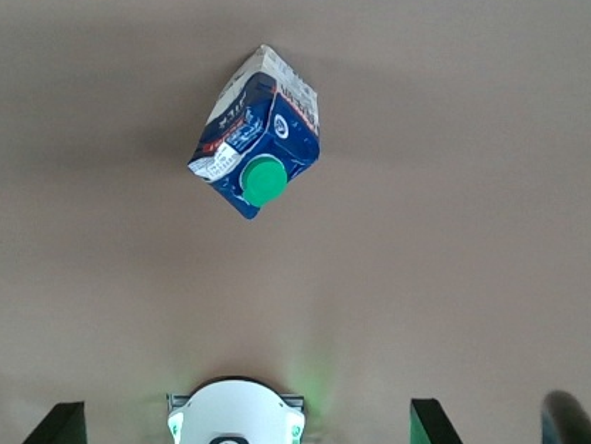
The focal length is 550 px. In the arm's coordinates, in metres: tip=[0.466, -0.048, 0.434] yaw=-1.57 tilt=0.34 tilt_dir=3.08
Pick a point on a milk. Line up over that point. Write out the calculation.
Milk: at (260, 135)
Where the gripper would land: (272, 141)
Offset right in the picture ≈ -0.008 m
Offset up in the picture ≈ 0.006 m
Picture right, in the arm's axes = (cos(yaw), sin(yaw)) = (cos(-1.57), sin(-1.57)) = (0.001, -1.000)
Picture up, in the arm's axes = (-sin(yaw), cos(yaw)) = (1.000, 0.001)
Move = offset right × picture right + offset up × picture up = -0.008 × (0.001, -1.000) + 0.006 × (1.000, 0.001) = (0.006, 0.008) m
Goal = tip + move = (0.466, -0.048) + (0.006, 0.008) = (0.472, -0.040) m
Length of the move = √(0.006² + 0.008²) = 0.010 m
Already lined up (within 0.02 m)? 0.010 < 0.02, so yes
